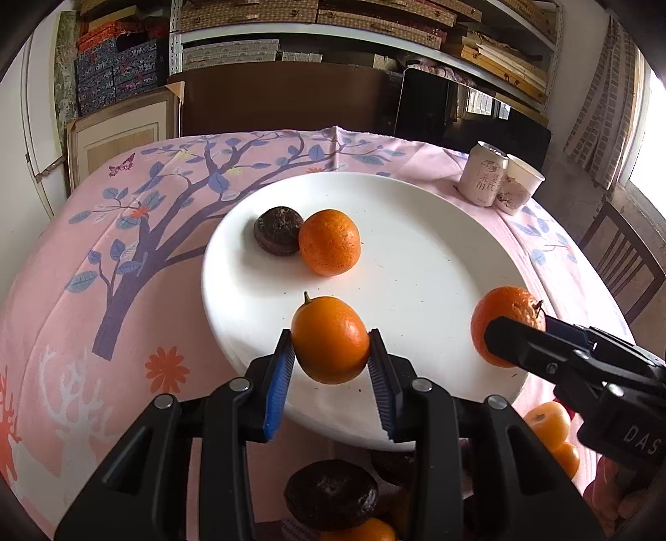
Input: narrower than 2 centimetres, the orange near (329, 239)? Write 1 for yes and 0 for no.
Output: 0
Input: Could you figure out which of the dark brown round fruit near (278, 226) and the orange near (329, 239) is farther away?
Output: dark brown round fruit
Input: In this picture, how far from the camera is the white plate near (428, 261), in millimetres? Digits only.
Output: 220
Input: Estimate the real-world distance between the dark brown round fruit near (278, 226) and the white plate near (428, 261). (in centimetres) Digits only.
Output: 13.4
